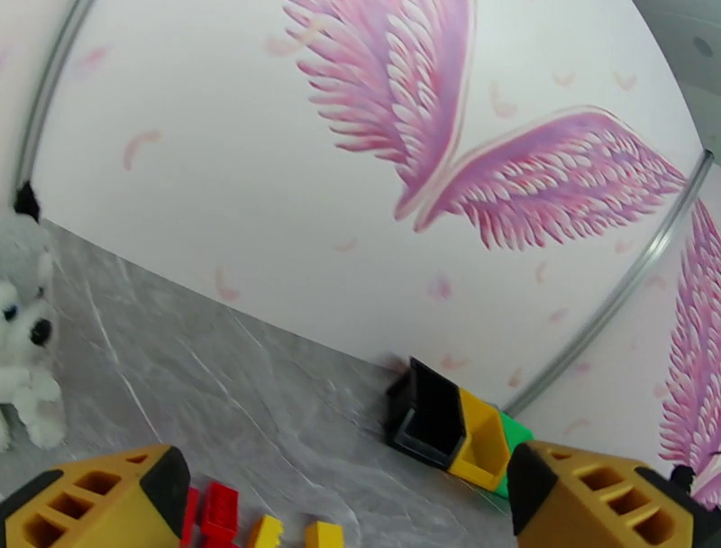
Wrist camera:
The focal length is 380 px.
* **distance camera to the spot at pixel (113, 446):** 11.9 in.
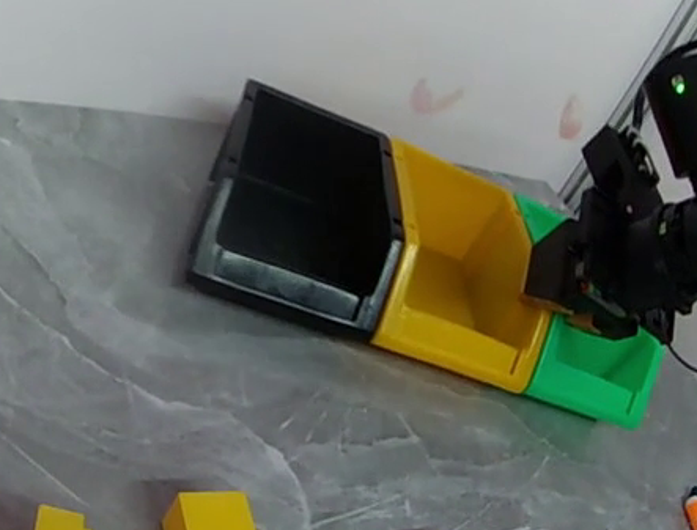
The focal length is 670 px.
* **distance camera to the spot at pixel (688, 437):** 22.1 in.
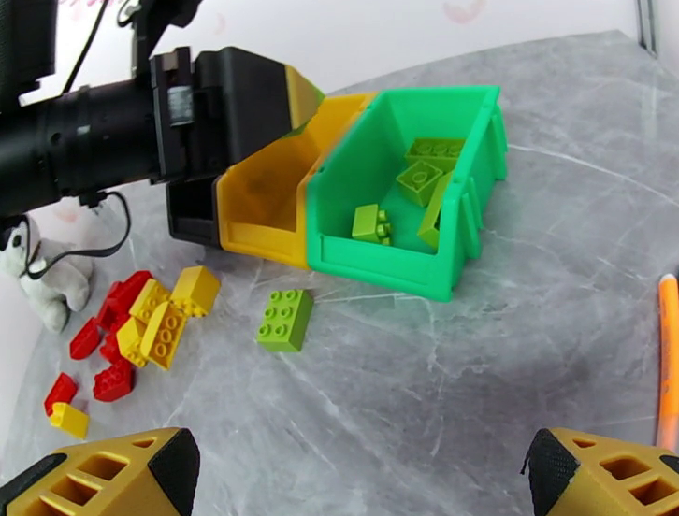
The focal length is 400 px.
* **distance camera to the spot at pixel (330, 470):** 9.1 in.
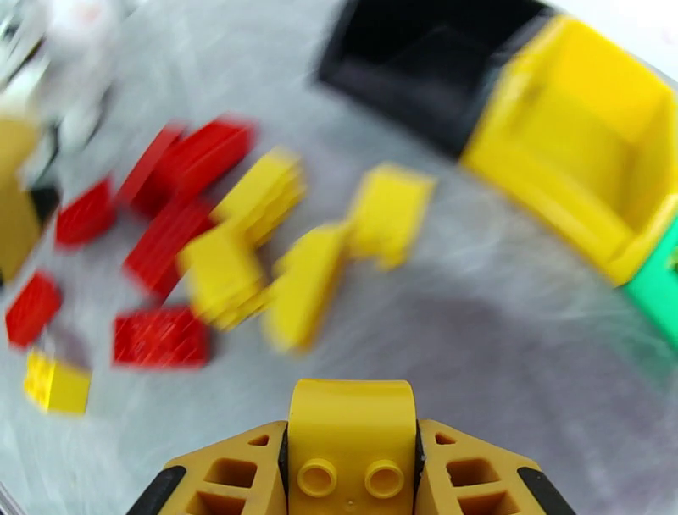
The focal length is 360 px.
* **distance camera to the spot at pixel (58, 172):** 10.1 in.
